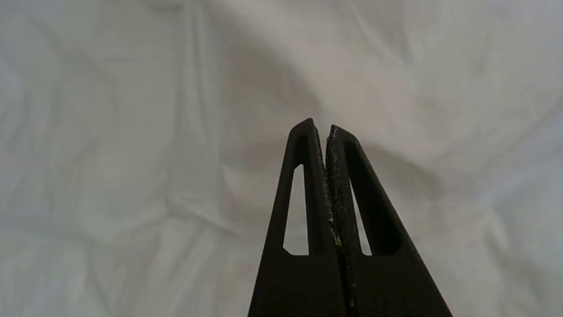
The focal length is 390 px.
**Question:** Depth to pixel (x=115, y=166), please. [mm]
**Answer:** roughly 332 mm

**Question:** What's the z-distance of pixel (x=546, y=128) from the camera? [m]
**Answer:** roughly 0.242 m

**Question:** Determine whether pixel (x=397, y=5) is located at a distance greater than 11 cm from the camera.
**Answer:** yes

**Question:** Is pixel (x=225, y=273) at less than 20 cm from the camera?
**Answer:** no

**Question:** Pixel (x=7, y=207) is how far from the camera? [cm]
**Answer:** roughly 36.3 cm

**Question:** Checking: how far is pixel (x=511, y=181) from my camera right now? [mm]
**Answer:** roughly 246 mm

